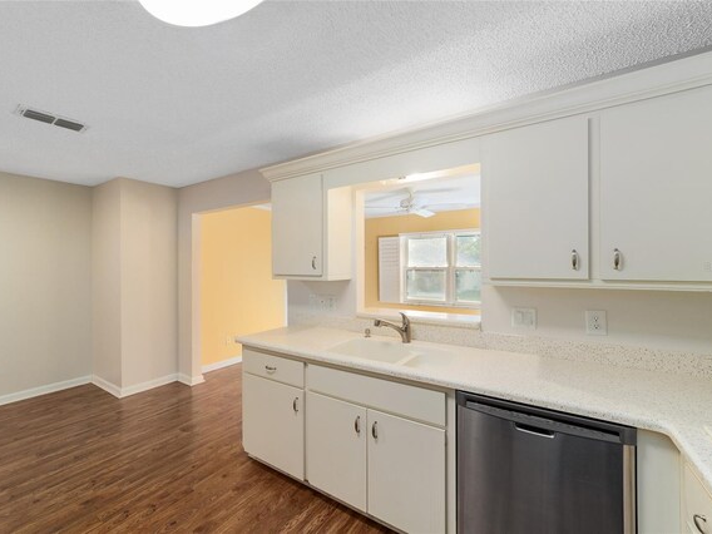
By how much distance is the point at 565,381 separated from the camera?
1.54 metres

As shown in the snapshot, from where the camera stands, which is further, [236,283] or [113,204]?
[236,283]

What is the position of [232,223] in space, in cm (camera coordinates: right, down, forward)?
(-175, -61, 476)

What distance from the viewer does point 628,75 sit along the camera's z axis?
57.2 inches

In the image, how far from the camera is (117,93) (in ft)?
6.10

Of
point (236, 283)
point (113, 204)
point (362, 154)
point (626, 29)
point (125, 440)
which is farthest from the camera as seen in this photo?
point (236, 283)

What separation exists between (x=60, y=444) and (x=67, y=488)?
725 mm

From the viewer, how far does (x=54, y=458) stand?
2496 millimetres

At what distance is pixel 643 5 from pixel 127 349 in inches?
185

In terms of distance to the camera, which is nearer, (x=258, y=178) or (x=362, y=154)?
(x=362, y=154)

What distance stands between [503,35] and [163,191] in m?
3.94

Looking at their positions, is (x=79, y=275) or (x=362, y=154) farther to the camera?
(x=79, y=275)

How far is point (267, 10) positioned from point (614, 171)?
5.20 feet

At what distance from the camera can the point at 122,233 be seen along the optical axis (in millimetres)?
3641

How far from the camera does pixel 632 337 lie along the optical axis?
5.71ft

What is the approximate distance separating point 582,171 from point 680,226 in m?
0.43

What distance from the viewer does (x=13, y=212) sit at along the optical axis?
348cm

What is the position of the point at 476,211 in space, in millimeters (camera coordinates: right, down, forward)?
(1983, -921, 5658)

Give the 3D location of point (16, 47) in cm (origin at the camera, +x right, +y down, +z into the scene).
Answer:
(-148, -96, 145)

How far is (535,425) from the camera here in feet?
4.54

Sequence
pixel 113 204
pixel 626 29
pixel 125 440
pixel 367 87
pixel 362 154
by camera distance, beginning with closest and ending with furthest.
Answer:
pixel 626 29, pixel 367 87, pixel 362 154, pixel 125 440, pixel 113 204

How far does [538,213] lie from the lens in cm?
170

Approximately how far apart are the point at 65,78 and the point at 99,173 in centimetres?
215
